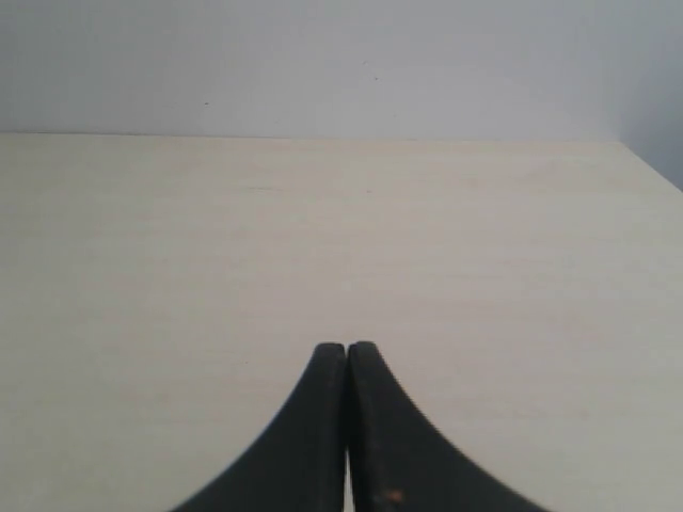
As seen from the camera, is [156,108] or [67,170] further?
[156,108]

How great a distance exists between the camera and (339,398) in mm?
93

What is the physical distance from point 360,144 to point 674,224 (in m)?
0.354

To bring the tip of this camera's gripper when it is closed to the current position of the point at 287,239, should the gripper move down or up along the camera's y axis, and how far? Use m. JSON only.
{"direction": "up", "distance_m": 0.030}

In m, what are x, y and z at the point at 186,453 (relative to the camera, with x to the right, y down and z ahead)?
(-0.086, 0.122, 0.296)

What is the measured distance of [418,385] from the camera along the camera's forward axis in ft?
1.125

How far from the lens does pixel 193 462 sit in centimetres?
29.2

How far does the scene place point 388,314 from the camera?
0.399 m

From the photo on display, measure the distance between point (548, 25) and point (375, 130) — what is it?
226 mm

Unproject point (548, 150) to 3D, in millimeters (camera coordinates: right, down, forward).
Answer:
(265, -107, 673)

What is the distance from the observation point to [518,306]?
1.354ft

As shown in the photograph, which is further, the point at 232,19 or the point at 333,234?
the point at 232,19

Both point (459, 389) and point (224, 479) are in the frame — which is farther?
point (459, 389)

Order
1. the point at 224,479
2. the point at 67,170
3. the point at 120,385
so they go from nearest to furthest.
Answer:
the point at 224,479, the point at 120,385, the point at 67,170

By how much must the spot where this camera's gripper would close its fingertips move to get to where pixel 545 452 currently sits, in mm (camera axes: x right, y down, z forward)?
(117, 91, 185)

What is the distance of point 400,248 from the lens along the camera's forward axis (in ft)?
1.558

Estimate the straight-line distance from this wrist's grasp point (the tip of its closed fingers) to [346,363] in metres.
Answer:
0.018

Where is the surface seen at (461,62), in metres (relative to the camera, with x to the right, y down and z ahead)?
(0.142, -0.201, 0.616)

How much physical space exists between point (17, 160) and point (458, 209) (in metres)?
0.487

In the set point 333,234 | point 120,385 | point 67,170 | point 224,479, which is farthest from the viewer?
point 67,170

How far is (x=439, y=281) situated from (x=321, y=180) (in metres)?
0.203

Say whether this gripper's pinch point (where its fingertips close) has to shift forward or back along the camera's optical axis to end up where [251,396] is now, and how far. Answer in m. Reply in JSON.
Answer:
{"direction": "forward", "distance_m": 0.211}

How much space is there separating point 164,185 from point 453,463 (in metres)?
0.533

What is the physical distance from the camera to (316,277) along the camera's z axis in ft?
1.422

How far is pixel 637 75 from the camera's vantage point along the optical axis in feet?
2.081

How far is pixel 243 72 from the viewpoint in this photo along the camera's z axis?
616mm

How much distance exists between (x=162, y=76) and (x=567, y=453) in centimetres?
55.4
